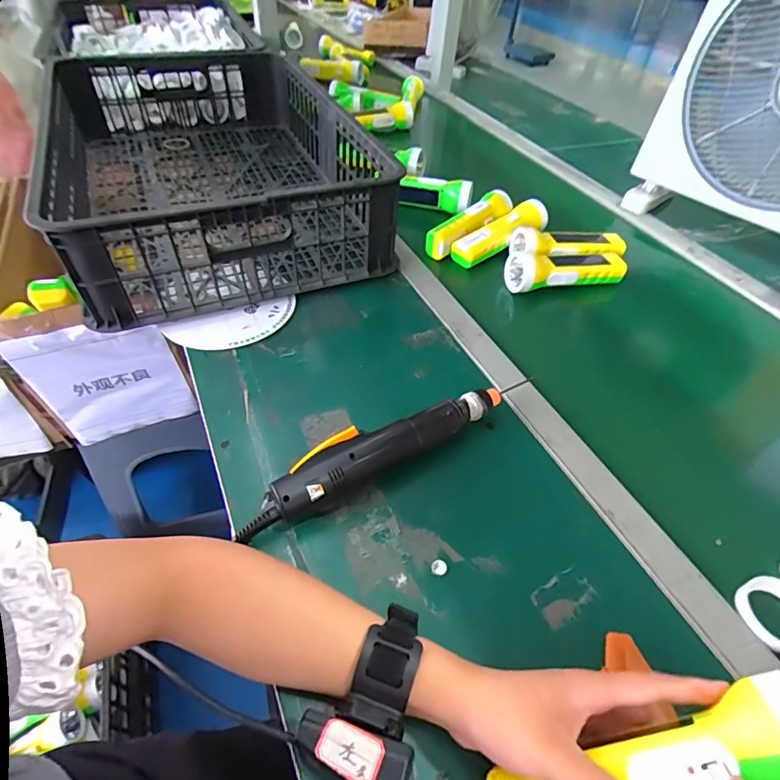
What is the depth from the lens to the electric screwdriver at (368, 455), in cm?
43.9
